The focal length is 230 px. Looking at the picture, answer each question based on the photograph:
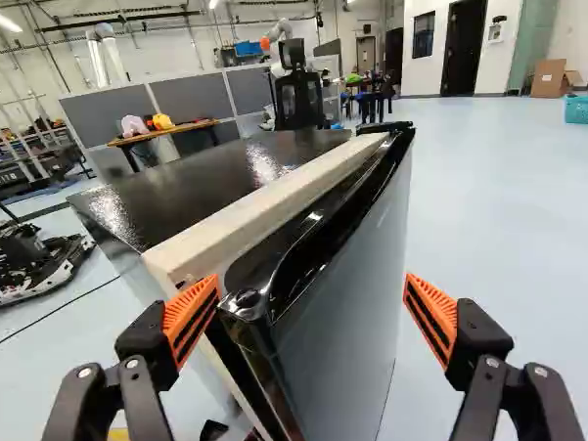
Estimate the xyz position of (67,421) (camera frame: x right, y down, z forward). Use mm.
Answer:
(-83, 74, 84)

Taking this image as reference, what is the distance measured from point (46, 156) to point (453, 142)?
5.99 metres

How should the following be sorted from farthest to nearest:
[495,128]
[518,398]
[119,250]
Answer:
[495,128] > [119,250] > [518,398]

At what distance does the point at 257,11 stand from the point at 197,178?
7.78m

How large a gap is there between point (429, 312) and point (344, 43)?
29.174 feet

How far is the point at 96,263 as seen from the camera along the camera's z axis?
176.4cm

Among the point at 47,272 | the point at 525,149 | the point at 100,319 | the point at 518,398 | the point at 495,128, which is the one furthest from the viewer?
the point at 495,128

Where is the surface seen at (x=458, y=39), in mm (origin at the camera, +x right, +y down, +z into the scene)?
(3774, -4162, 5150)

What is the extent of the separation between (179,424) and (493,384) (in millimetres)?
1011

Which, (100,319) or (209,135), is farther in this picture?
(209,135)

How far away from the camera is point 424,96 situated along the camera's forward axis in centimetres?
628.9

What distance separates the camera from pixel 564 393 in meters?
0.08

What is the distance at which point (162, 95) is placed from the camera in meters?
2.48

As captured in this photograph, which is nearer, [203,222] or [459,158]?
[203,222]

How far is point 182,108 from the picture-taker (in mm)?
2622

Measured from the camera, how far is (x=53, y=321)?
51.35 inches

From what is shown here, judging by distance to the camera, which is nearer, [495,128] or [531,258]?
[531,258]

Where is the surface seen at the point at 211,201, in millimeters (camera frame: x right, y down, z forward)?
(-86, -19, 255)

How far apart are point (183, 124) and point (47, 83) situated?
13.105ft

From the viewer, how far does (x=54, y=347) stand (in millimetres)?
1142

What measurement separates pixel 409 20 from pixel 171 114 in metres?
6.81

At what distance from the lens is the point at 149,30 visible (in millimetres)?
5152

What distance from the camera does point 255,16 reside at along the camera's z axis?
6110 millimetres
